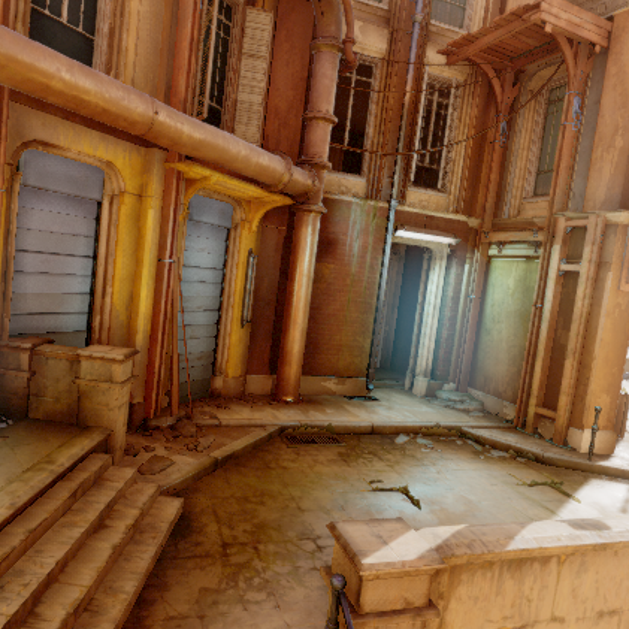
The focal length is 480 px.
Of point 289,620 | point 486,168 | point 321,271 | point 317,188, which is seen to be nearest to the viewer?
point 289,620

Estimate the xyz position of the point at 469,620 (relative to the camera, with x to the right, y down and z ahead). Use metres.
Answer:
(1.12, 2.23, 3.61)

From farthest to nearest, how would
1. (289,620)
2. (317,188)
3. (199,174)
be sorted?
(317,188) > (199,174) > (289,620)

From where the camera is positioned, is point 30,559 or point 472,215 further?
point 472,215

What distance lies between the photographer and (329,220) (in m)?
10.6

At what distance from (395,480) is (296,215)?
539 centimetres

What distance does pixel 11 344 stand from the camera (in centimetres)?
578

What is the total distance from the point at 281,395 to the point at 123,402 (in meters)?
4.33

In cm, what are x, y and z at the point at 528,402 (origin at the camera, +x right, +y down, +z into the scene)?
(448, 185, 1046)

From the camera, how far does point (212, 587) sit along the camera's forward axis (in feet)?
14.4

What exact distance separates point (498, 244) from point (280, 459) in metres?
7.37

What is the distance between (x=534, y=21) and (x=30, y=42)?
8.80 m

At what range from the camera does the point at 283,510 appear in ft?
19.6

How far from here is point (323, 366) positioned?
36.1ft

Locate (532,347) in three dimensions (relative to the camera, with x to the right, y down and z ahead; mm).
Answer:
(4526, 676, 10328)

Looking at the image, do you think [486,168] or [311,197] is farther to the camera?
[486,168]

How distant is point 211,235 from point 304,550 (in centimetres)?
592

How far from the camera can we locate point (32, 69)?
4.48m

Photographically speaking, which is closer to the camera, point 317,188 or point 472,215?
point 317,188

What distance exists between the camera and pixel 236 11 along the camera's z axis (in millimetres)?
9111

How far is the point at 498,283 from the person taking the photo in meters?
11.7

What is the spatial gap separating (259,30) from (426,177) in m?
6.50

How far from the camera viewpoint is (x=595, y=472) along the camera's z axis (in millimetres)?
8867
